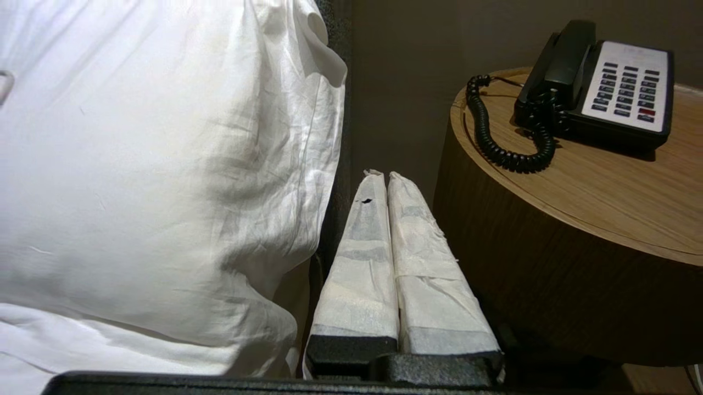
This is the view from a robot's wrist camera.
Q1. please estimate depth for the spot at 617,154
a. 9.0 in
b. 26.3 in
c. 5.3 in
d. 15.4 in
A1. d. 15.4 in

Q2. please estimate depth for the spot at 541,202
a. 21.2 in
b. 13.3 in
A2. b. 13.3 in

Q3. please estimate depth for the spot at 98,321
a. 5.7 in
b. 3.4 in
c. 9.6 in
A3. c. 9.6 in

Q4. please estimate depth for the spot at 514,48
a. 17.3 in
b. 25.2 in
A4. b. 25.2 in

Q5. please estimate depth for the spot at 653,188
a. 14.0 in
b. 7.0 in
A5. a. 14.0 in

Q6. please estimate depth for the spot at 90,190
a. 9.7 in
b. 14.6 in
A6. a. 9.7 in

